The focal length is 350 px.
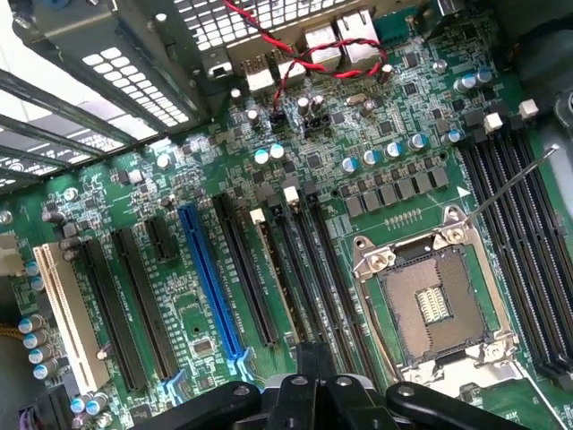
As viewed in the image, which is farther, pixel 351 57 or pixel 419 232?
pixel 419 232

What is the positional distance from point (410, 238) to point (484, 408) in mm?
110

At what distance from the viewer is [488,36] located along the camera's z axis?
0.673 feet

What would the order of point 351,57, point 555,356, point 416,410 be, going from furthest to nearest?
point 555,356 > point 351,57 > point 416,410

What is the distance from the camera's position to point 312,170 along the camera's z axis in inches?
8.12

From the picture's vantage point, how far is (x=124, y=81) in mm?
133

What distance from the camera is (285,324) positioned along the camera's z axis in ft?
0.675

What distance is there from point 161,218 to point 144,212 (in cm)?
1.2

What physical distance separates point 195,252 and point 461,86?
177 millimetres

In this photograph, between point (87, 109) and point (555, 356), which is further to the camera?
point (555, 356)

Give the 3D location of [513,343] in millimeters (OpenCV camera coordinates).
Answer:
(132, 72, 202)

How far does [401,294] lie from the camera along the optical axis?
203 mm

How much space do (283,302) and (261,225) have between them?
4.5cm

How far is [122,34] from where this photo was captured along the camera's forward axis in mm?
108

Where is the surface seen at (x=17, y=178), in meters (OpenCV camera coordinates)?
(-0.149, -0.022, 0.193)

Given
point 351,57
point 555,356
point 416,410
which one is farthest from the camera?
point 555,356

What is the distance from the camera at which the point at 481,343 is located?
202 mm

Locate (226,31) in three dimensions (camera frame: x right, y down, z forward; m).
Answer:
(-0.027, -0.085, 0.160)

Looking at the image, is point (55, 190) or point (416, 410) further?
point (55, 190)

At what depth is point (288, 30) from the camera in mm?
174

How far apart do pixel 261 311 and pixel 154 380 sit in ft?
0.257

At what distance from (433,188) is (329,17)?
0.109 meters

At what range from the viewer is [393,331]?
20.4cm
